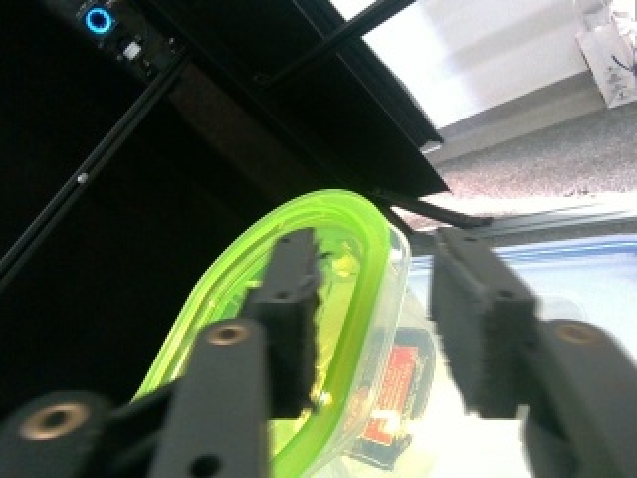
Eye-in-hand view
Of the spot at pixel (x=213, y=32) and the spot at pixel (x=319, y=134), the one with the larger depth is the spot at pixel (x=319, y=134).
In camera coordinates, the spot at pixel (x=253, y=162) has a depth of 4.6ft.
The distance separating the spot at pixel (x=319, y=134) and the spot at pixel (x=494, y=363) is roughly 4.8ft.
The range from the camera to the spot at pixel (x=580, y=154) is 4.4ft.
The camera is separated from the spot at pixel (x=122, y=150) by 3.7ft.
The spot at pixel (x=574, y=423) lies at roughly 0.2ft from the camera.
